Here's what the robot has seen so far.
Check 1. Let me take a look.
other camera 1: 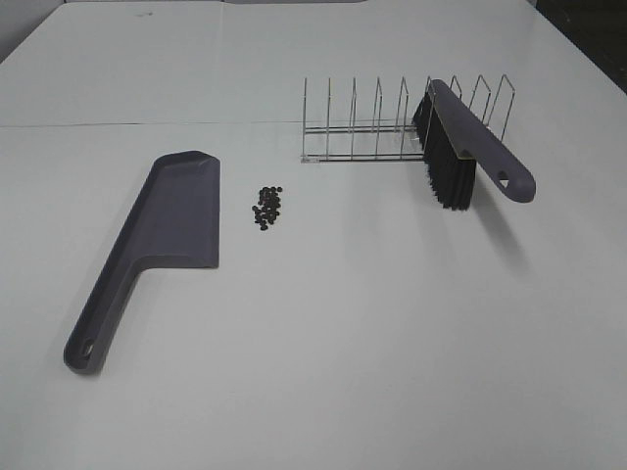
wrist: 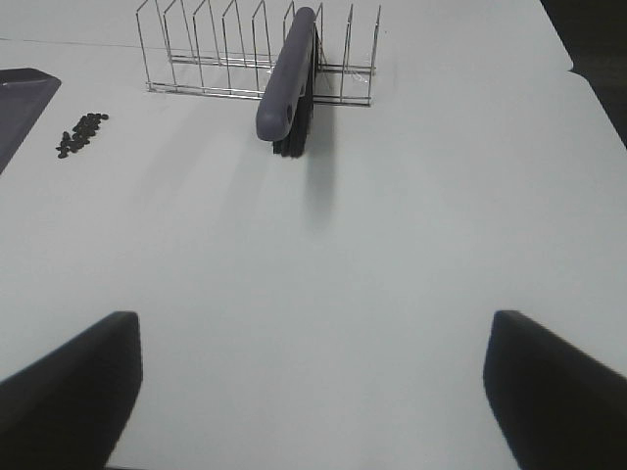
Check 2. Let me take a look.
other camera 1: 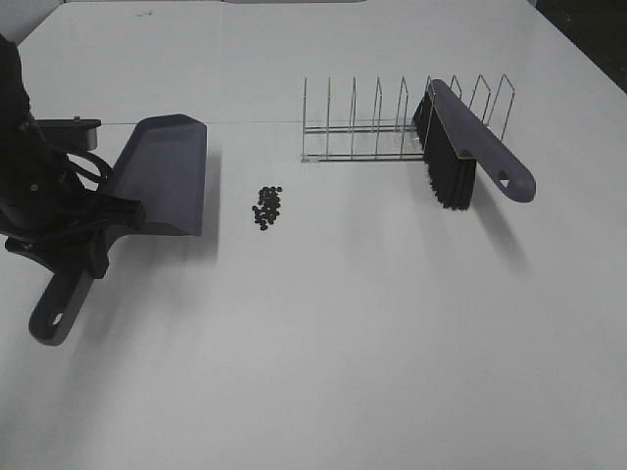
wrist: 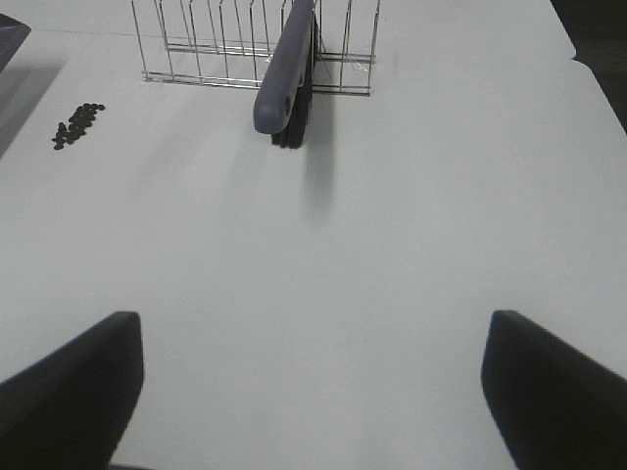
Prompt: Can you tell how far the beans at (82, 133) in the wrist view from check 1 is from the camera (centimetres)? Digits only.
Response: 58.9

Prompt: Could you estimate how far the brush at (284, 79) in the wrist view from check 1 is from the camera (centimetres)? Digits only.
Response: 44.9

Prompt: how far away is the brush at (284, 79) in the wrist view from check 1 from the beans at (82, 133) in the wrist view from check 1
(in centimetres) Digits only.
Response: 28.8

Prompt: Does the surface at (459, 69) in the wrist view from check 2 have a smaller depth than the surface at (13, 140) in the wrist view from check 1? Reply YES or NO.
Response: NO

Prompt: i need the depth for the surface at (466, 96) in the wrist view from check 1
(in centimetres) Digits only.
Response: 65.3

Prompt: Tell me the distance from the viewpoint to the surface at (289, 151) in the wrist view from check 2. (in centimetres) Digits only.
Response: 55.6

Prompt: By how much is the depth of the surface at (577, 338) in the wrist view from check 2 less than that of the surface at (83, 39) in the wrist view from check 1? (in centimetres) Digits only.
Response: 34.1

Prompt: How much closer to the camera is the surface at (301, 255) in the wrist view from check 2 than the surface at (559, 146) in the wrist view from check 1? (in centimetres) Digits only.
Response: 12.4

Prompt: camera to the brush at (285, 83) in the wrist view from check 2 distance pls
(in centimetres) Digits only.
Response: 42.3

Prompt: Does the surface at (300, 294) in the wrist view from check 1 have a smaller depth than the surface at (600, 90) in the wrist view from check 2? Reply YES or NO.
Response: YES

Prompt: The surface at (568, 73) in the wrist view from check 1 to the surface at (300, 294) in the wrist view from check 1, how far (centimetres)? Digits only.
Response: 52.4

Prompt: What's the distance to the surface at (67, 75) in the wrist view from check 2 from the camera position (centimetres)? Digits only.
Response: 65.1

